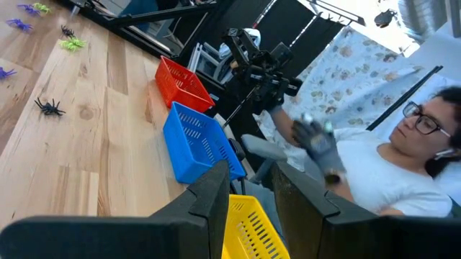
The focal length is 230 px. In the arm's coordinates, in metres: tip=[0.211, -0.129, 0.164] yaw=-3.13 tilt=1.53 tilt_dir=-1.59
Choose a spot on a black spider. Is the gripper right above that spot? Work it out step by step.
Black spider: pixel (48, 108)
Where the gripper would land: below the image
Offset right in the image ≈ -0.179 m
Offset up in the image ≈ 0.195 m
Image right, in the arm's axes = (cos(yaw), sin(yaw)) = (cos(-3.13), sin(-3.13)) = (-1.000, -0.012)
Image up, in the arm's axes = (-sin(yaw), cos(yaw)) = (0.012, -1.000)
Move = offset right × image right + offset up × image up = -0.179 × (-1.000, -0.012) + 0.195 × (0.012, -1.000) = (0.181, -0.193) m
New position = tip + move = (0.211, -0.129) + (0.181, -0.193) = (0.392, -0.322) m
Distance to move = √(0.181² + (-0.193)²) = 0.265 m
Lined up (within 0.02 m)? 0.265 ≥ 0.02, so no
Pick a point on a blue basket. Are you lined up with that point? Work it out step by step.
Blue basket: pixel (197, 142)
Where the gripper would land: below the image
Offset right in the image ≈ 0.028 m
Offset up in the image ≈ 0.343 m
Image right, in the arm's axes = (cos(yaw), sin(yaw)) = (cos(-3.13), sin(-3.13)) = (-1.000, -0.012)
Image up, in the arm's axes = (-sin(yaw), cos(yaw)) = (0.012, -1.000)
Move = offset right × image right + offset up × image up = 0.028 × (-1.000, -0.012) + 0.343 × (0.012, -1.000) = (-0.024, -0.343) m
New position = tip + move = (0.211, -0.129) + (-0.024, -0.343) = (0.187, -0.472) m
Distance to move = √((-0.024)² + (-0.343)²) = 0.344 m
Lined up (within 0.02 m)? 0.344 ≥ 0.02, so no
